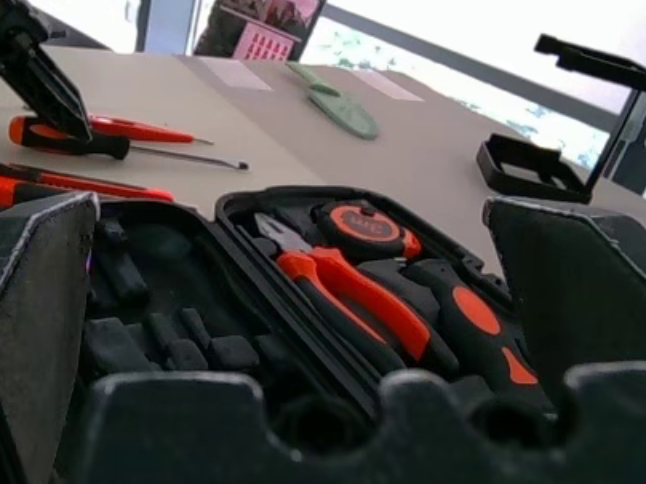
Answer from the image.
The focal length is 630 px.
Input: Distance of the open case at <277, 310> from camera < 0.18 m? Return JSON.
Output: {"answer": false}
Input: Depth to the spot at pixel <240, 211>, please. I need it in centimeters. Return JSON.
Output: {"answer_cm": 38.6}
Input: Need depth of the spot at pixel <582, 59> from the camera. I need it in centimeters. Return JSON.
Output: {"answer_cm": 54.1}
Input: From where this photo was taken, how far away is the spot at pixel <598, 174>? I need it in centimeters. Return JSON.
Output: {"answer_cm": 66.7}
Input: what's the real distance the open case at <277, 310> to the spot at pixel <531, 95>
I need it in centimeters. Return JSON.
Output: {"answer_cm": 74.7}
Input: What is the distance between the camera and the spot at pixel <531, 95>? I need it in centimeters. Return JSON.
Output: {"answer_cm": 92.7}
